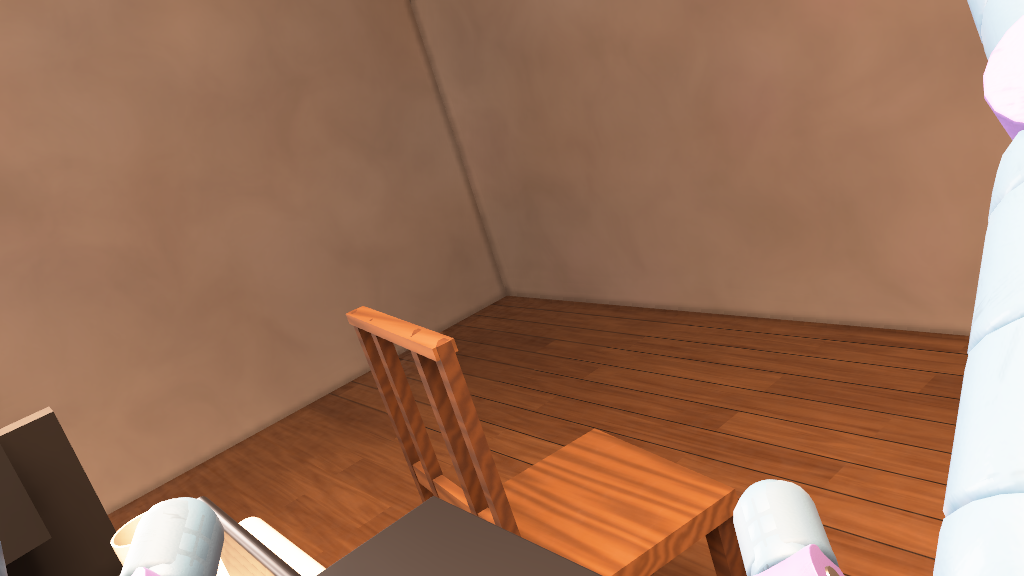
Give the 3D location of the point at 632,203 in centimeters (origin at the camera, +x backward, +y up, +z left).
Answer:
(-351.5, 36.4, -51.9)

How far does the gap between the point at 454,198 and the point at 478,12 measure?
995mm

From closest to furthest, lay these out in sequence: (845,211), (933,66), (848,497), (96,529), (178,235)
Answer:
(96,529), (848,497), (933,66), (845,211), (178,235)

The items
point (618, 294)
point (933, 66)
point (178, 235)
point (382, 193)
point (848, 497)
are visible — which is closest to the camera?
point (848, 497)

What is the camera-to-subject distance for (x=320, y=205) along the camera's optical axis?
153.32 inches

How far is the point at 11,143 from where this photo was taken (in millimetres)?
3131

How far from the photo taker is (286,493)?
305.8 cm

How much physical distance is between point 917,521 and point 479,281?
9.412ft

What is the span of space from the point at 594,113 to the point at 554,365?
1080 millimetres

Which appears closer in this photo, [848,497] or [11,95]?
[848,497]

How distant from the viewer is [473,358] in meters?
3.800

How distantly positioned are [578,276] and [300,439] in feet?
4.956

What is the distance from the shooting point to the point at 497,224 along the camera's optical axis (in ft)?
14.310

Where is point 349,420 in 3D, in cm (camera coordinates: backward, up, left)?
(-355.1, -57.6, 70.7)

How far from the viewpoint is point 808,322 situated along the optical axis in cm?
305.7

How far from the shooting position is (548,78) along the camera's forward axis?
3.591 metres

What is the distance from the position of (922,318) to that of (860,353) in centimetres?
23.2

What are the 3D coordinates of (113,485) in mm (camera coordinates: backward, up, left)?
(-3402, -823, 1660)

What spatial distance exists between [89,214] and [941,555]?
12.117ft

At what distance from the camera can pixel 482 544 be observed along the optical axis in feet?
3.148

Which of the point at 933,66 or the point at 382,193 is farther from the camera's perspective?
the point at 382,193

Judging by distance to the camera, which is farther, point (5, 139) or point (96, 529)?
point (5, 139)

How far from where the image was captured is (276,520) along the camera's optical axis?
2.878 metres
